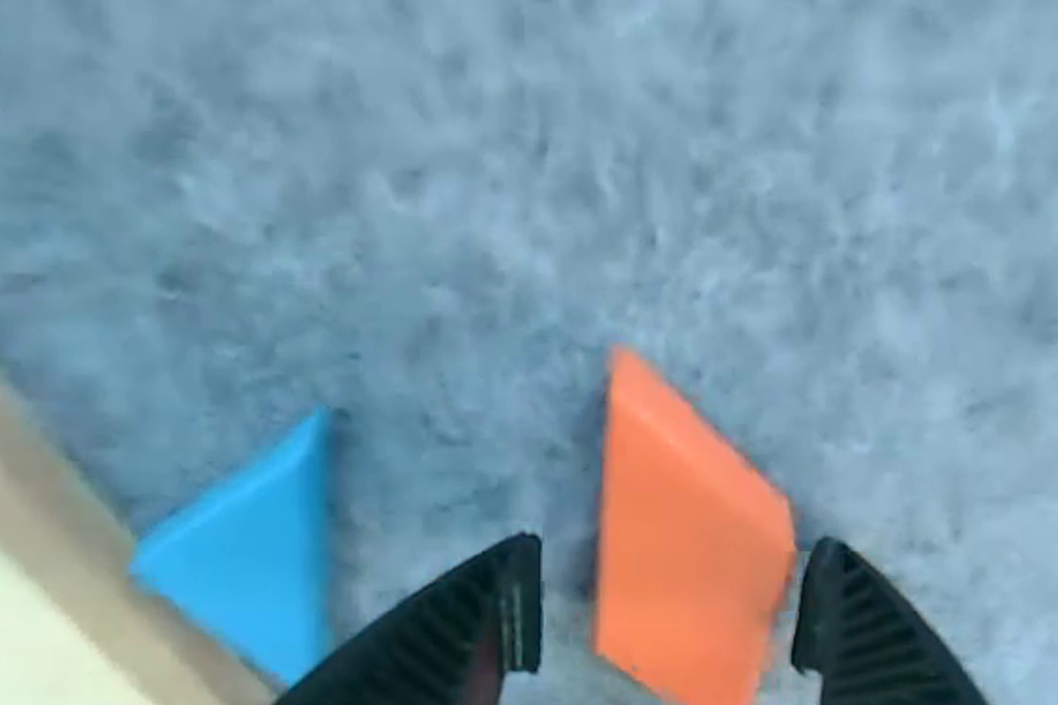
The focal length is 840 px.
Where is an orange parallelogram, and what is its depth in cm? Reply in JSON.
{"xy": [695, 552], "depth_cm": 11.4}
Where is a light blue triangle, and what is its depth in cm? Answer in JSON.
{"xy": [237, 559], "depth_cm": 11.4}
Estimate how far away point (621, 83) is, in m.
0.092
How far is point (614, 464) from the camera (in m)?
0.107
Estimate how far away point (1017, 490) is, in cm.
11.9
